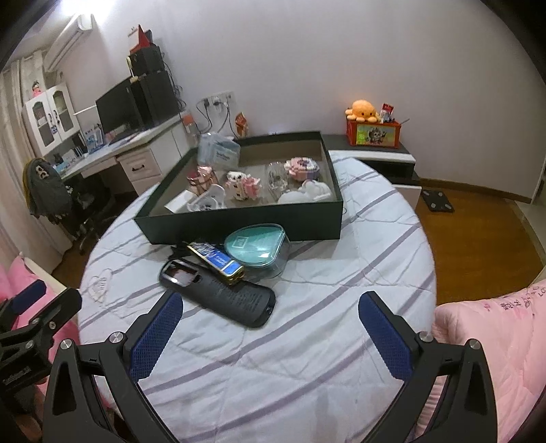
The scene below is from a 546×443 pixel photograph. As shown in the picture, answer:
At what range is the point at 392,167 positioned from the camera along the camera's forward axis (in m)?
1.012

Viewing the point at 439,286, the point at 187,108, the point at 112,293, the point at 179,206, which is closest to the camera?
the point at 112,293

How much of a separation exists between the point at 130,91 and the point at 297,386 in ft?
5.036

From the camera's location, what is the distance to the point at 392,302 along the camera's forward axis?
0.171 metres

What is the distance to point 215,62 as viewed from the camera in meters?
1.018

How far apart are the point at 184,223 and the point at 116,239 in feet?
0.625

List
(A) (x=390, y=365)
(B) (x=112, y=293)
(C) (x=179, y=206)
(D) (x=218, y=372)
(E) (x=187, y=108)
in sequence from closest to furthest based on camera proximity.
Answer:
(A) (x=390, y=365) → (D) (x=218, y=372) → (B) (x=112, y=293) → (C) (x=179, y=206) → (E) (x=187, y=108)

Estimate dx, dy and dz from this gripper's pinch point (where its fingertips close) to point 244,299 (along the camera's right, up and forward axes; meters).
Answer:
(-0.024, -0.027, 0.067)

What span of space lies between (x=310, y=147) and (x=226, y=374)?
394 mm

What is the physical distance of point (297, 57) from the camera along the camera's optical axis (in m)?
0.951

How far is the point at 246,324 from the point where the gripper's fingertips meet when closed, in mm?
75

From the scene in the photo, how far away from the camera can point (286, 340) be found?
169 mm

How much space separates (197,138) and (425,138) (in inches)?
66.95

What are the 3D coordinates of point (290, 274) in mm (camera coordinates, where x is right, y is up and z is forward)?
(23, -44, 219)

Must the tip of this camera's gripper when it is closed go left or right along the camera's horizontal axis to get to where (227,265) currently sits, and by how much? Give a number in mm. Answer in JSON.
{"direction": "left", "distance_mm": 44}

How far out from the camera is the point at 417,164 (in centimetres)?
128.4

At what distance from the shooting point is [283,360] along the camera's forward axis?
0.156m

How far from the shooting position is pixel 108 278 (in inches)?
9.90

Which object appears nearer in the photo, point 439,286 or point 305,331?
point 305,331

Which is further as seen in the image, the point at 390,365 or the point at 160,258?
the point at 160,258

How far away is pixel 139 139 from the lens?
0.935 m

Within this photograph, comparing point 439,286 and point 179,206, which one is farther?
point 439,286

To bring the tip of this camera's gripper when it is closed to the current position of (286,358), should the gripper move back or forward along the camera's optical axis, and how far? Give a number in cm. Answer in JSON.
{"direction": "forward", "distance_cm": 2.7}

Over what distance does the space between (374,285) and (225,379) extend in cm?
16.7

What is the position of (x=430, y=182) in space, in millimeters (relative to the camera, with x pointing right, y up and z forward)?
(1341, 423, 1334)

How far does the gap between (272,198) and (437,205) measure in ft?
4.990

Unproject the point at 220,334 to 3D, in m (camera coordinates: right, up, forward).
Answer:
(-0.046, -0.096, 0.181)
